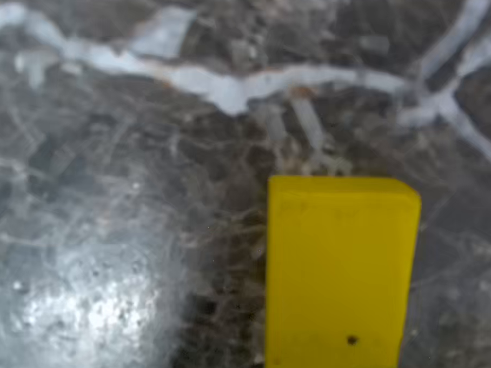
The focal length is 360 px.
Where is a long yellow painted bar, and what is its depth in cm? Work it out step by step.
Location: (343, 242)
Edges: (266, 343), (399, 346)
Apparent span = sqrt((399 - 266)^2 + (346 - 343)^2) = 133 px
Actual span ≈ 2.8 cm
Distance from the camera = focal length * actual span / apparent span = 360 * 2.8 / 133 = 7.6 cm
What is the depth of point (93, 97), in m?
0.08
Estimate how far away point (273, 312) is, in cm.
7.4
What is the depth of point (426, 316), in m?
0.10
